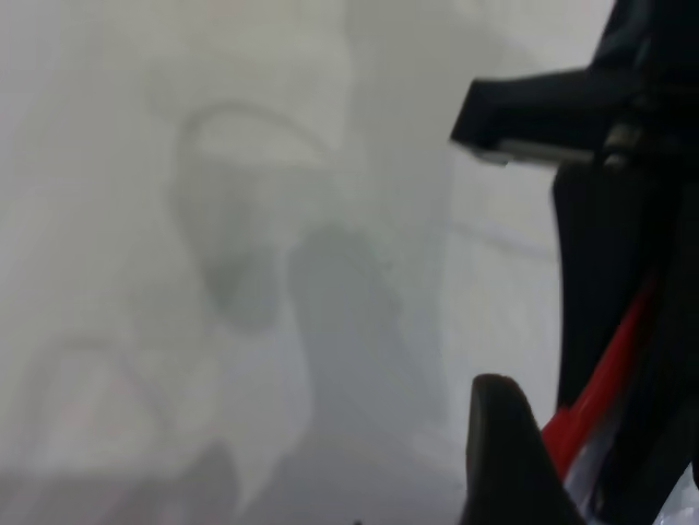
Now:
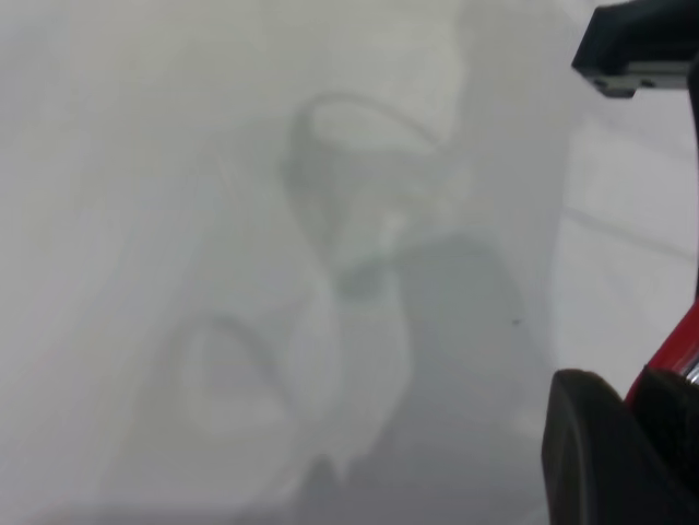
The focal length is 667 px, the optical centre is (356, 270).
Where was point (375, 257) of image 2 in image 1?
[241, 212]
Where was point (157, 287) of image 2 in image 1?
[9, 233]
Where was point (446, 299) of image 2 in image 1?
[310, 254]
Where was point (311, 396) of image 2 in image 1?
[171, 345]
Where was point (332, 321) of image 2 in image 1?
[195, 272]
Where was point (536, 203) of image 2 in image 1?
[401, 167]
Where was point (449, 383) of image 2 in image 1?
[309, 334]
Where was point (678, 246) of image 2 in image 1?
[527, 213]
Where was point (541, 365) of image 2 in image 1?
[396, 318]
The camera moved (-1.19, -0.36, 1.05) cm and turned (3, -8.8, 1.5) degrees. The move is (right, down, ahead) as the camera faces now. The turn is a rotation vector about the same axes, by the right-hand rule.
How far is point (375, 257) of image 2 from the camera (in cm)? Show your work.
Same point in image 1: (241, 212)
Lens distortion: small
Corrected for the turn = (241, 212) rotated by (-3, 8.8, -1.5) degrees = (344, 249)
Parallax in x = 344 - 375 = -31 px
Pixels from centre = 344 - 356 = -12 px
Depth = (focal length · move right - pixels from centre · move ahead) / parallax = (667 · (-1.19) - (-12) · 1.05) / (-31) = (-793.73 - (-12.6)) / (-31) = -781.13 / (-31) = 25.2 cm
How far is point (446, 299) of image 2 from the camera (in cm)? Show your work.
Same point in image 1: (310, 254)
Lens distortion: small
Corrected for the turn = (310, 254) rotated by (-3, 8.8, -1.5) degrees = (413, 289)
Parallax in x = 413 - 446 = -33 px
Pixels from centre = 413 - 356 = 57 px
Depth = (focal length · move right - pixels from centre · move ahead) / parallax = (667 · (-1.19) - 57 · 1.05) / (-33) = (-793.73 - 59.85) / (-33) = -853.58 / (-33) = 25.9 cm
